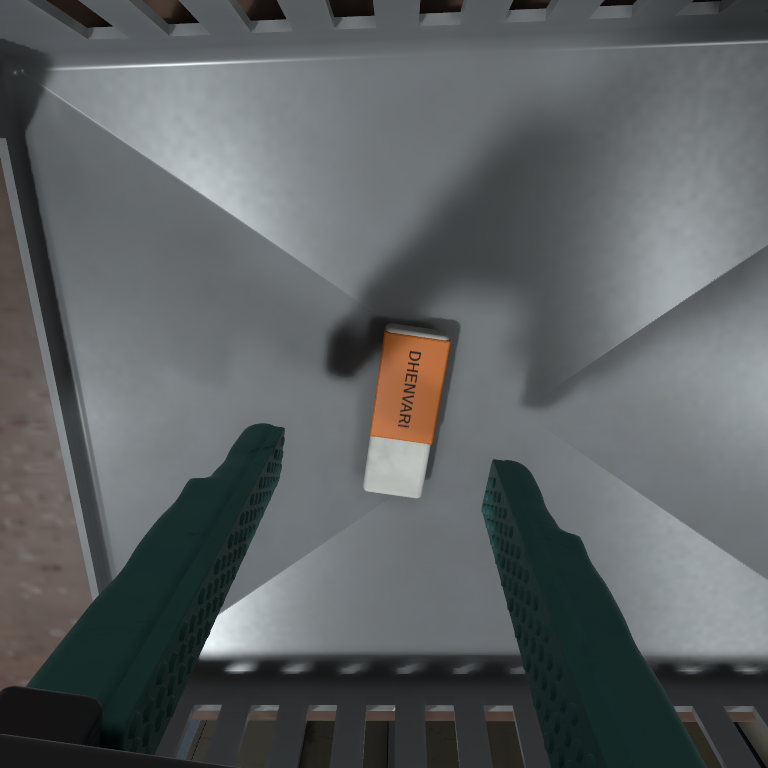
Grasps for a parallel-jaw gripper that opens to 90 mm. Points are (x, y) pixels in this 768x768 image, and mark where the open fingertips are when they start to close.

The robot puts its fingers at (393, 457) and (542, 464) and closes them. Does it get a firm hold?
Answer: No

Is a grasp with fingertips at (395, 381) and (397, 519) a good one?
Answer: No

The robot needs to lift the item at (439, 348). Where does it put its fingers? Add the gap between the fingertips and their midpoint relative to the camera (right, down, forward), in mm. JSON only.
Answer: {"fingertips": [[342, 400], [466, 417]], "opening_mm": 46, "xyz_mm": [8, 9, 207]}

